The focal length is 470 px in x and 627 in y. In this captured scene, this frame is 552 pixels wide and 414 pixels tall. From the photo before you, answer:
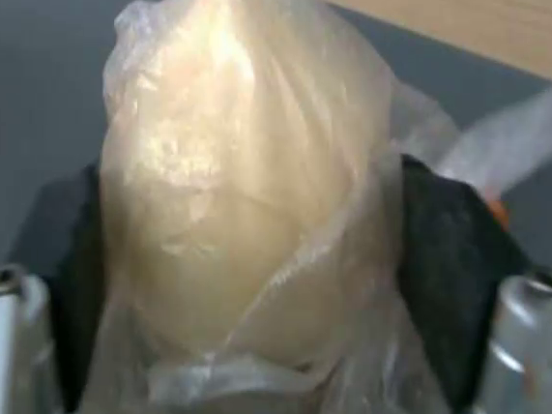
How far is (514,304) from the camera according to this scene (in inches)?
3.31

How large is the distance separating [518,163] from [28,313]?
0.517ft

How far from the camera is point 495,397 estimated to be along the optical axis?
8.9 cm

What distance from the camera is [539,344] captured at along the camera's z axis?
8.2 cm

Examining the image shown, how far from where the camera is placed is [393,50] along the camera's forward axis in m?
0.207

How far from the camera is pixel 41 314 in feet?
0.249

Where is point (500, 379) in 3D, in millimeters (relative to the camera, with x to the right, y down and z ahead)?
(38, 22, 88)

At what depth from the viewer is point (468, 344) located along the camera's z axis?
0.301 feet

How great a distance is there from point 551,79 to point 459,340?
13.8 cm

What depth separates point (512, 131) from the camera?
0.590 feet

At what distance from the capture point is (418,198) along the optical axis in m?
0.111

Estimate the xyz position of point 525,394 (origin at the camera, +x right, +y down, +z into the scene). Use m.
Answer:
(0.040, 0.023, 0.084)

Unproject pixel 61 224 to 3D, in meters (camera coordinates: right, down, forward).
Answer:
(-0.045, 0.003, 0.093)

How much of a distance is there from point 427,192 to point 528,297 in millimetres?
29

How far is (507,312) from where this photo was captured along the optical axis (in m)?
0.085
